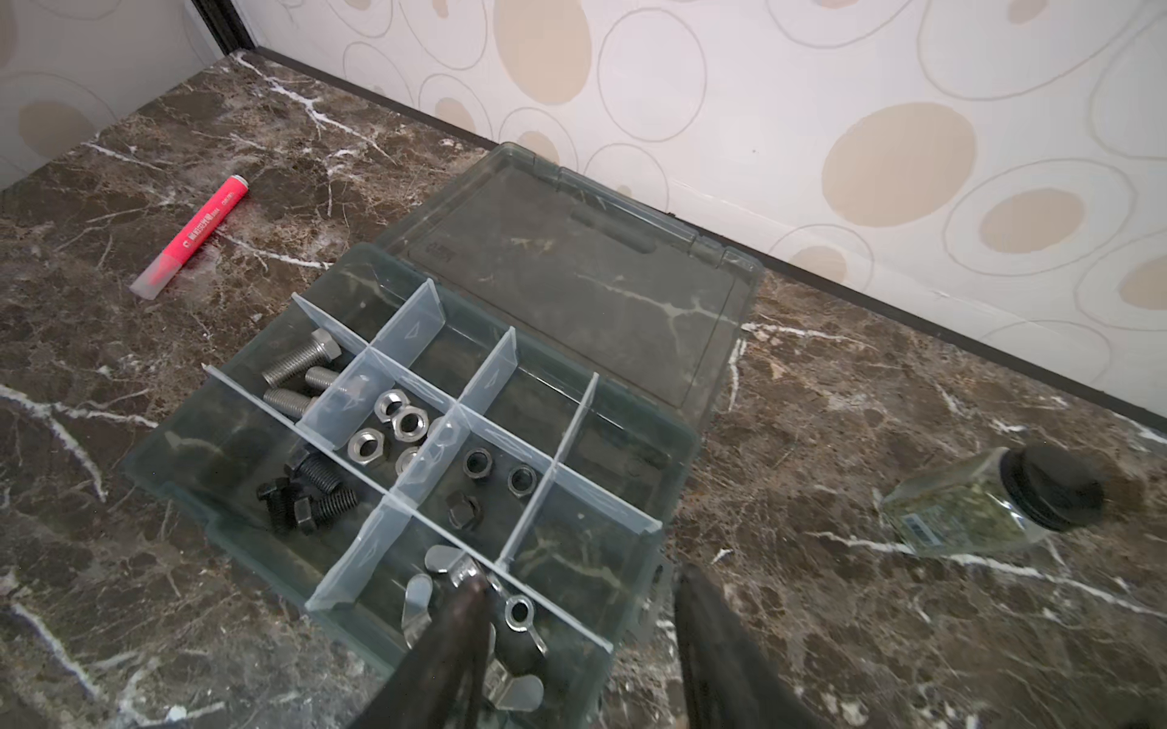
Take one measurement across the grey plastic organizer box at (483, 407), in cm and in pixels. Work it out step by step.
Actual size ≈ 40.0 cm
Edges: (328, 629), (629, 200)
Apparent size = √((629 - 328)² + (629 - 200)²) = 524 px
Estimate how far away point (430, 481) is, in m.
0.278
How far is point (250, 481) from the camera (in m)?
0.283
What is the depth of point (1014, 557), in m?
0.305
